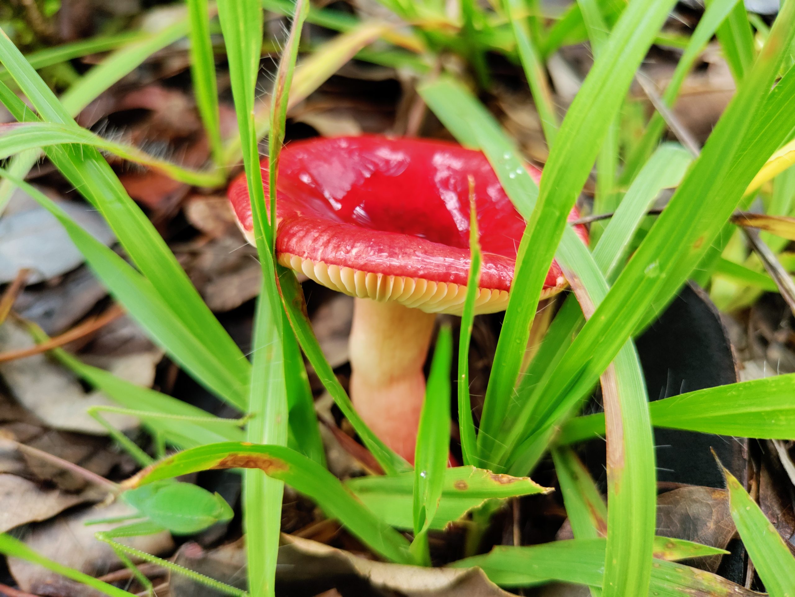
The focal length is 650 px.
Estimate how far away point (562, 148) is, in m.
0.083
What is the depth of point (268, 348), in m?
0.109
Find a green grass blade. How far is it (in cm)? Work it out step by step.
Location: (291, 476)
Edge pixels: (165, 459), (408, 543)
Apparent size = sqrt((408 - 165)**2 + (543 - 459)**2) = 257 px
Real size ~ 3.5 cm
Distance = focal length * real size / apparent size = 650 * 3.5 / 257 = 8.9 cm
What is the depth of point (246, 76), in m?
0.087
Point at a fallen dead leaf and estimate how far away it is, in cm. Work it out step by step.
Location: (696, 520)
Edge pixels: (666, 492), (726, 545)
Apparent size = sqrt((726 - 666)**2 + (545 - 492)**2) = 80 px
Real size ~ 1.2 cm
Distance = focal length * real size / apparent size = 650 * 1.2 / 80 = 9.8 cm
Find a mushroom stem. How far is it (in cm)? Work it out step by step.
Location: (389, 370)
Edge pixels: (385, 303), (395, 451)
Apparent size = sqrt((395 - 385)**2 + (451 - 303)**2) = 148 px
Real size ~ 2.9 cm
Distance = focal length * real size / apparent size = 650 * 2.9 / 148 = 12.7 cm
